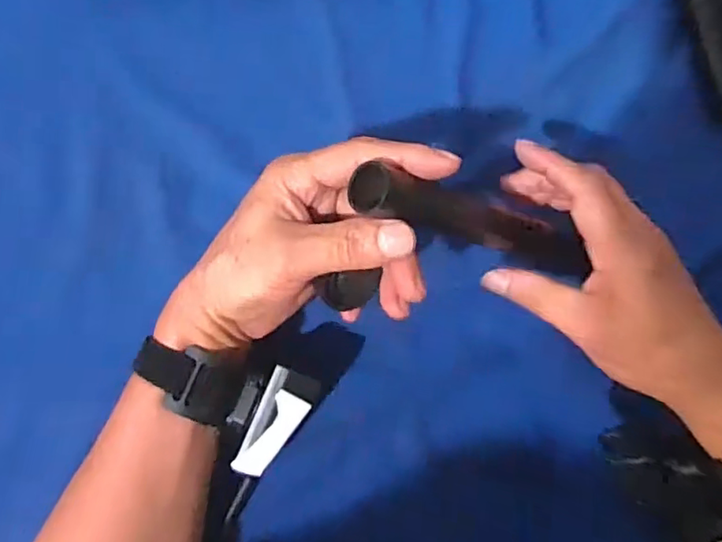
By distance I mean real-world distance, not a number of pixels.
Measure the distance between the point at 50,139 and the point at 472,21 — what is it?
1.010 ft

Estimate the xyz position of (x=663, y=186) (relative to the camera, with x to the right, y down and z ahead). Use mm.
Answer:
(214, -65, 467)

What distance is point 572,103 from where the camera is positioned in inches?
17.82

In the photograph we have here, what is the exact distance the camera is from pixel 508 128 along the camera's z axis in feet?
1.42

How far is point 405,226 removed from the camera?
0.905 feet

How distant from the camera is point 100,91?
35.5 cm

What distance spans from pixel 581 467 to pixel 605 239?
0.582ft

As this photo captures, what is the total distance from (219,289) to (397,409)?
16.5 centimetres

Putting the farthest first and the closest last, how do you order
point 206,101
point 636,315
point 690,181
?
point 690,181
point 206,101
point 636,315

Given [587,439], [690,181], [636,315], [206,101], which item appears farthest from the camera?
[690,181]

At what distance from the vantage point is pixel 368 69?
0.42m

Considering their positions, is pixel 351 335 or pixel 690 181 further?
pixel 690 181

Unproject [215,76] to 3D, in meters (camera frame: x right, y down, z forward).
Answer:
(-0.101, -0.133, 0.382)

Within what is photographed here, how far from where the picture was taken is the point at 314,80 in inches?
15.96

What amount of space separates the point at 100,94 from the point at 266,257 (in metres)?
0.18

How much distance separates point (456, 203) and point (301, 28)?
6.42 inches

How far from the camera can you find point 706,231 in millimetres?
477

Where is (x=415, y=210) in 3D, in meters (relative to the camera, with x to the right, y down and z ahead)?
(0.033, -0.043, 0.409)

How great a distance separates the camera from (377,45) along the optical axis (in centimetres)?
41.7

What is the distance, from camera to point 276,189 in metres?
0.29

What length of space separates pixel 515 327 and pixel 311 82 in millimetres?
215

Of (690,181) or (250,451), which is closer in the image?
(250,451)

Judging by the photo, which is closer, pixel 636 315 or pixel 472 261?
pixel 636 315
